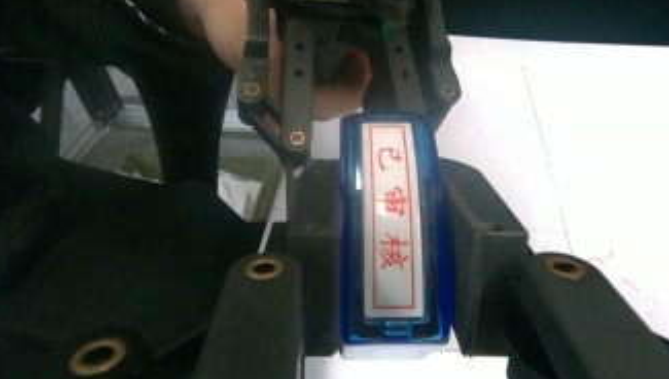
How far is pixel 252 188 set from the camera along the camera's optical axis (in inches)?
47.53

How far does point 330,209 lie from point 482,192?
0.030 m

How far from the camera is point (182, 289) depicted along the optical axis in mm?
313

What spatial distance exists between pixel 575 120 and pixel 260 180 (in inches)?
38.45

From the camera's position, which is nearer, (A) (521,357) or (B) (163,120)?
(A) (521,357)

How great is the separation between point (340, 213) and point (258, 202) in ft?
3.706

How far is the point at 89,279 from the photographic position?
31.3 cm

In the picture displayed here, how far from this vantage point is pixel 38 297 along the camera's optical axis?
0.293 metres

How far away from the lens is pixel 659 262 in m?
0.273

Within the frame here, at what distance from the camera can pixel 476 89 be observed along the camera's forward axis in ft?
1.310

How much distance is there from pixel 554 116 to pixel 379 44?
0.864 ft

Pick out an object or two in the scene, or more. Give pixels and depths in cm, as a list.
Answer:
- blue stamp [392,235]: 8.7 cm

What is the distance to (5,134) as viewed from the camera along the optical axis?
0.336m

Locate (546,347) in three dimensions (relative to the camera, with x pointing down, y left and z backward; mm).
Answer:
(21, -29, -61)

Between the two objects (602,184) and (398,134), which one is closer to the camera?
(398,134)

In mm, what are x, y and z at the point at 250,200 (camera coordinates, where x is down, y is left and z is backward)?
(29, 219, -1180)

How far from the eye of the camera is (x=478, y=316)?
0.078m

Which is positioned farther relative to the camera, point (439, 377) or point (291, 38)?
point (439, 377)
